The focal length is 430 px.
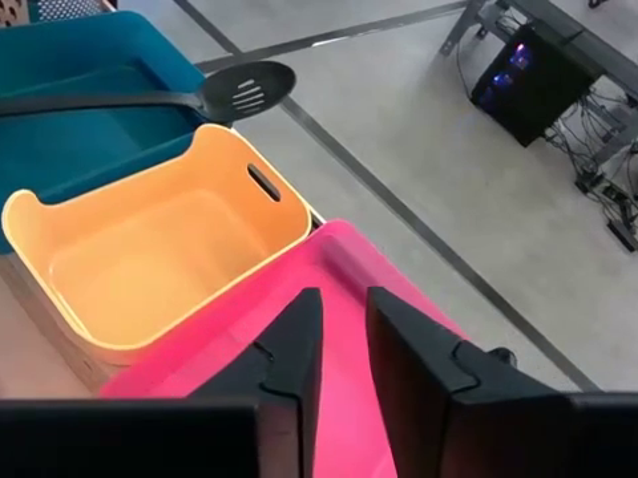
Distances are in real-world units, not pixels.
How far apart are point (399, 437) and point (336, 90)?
2221 millimetres

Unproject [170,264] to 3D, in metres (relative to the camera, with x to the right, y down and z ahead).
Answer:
(-0.132, 0.023, 0.382)

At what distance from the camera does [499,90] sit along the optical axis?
2.437 m

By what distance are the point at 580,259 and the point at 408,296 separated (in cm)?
204.5

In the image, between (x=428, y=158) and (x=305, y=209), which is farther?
(x=428, y=158)

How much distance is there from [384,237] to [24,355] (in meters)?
1.492

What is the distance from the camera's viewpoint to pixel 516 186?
2232 millimetres

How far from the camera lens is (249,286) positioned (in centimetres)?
33.5

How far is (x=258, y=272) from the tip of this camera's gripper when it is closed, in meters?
0.227

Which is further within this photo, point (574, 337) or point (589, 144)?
point (589, 144)

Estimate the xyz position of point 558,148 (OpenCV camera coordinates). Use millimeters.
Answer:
(1438, -547, 2602)

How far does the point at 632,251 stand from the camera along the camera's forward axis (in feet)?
7.415

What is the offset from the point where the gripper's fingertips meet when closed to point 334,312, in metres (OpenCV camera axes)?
(0.006, 0.053, 0.307)

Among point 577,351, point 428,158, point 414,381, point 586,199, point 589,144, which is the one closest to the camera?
point 414,381

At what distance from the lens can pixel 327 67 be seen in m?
2.256

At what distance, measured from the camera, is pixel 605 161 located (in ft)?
8.171

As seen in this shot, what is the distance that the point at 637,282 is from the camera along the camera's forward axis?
2.128 m

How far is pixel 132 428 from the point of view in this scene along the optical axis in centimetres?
3.4

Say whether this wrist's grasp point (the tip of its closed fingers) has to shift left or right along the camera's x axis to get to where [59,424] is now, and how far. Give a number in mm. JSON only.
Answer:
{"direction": "left", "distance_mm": 29}

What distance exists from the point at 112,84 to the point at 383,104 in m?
1.923

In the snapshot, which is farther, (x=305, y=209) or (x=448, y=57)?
(x=448, y=57)

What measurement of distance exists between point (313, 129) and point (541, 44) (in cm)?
127.7

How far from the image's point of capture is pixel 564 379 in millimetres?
1633

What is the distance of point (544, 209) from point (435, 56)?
1.202 meters

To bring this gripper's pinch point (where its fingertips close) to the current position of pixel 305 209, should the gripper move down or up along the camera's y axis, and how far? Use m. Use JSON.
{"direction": "up", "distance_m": 0.043}

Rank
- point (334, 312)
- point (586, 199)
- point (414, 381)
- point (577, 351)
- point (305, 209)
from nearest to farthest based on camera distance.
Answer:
1. point (414, 381)
2. point (305, 209)
3. point (334, 312)
4. point (577, 351)
5. point (586, 199)

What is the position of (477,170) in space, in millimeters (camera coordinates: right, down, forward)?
(803, -348, 2201)
